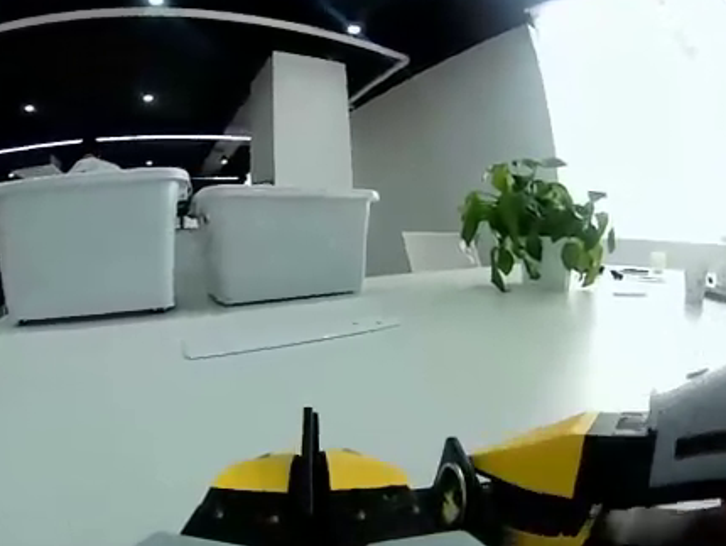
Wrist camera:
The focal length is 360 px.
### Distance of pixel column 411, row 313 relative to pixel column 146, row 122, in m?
4.866 m

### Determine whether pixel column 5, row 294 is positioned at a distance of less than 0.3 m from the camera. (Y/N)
N

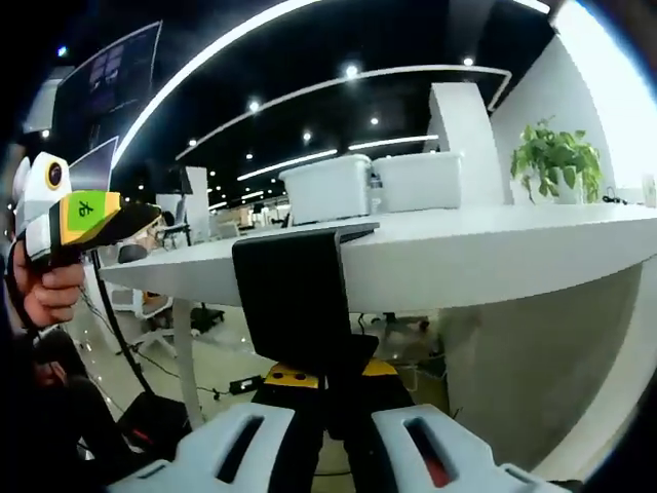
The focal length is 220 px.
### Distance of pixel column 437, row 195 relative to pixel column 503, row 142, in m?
3.534 m

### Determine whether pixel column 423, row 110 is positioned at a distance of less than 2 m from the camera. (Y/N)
N

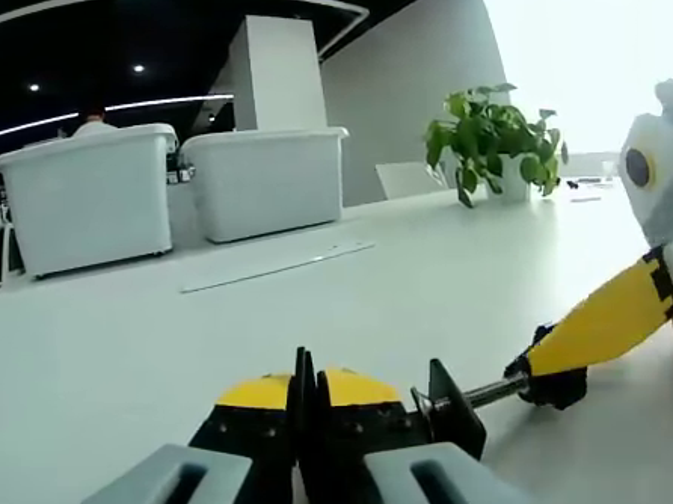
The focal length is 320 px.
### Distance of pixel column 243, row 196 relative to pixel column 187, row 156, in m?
0.161 m

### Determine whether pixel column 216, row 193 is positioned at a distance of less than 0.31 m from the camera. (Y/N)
N

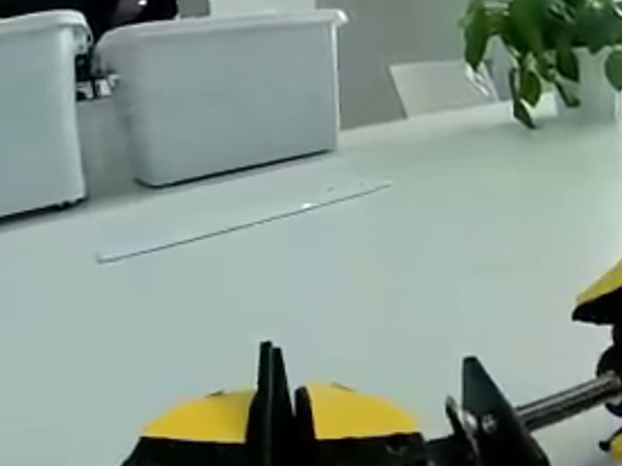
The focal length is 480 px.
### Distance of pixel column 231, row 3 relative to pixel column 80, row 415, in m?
2.847 m

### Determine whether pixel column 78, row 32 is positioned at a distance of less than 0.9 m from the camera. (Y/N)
Y

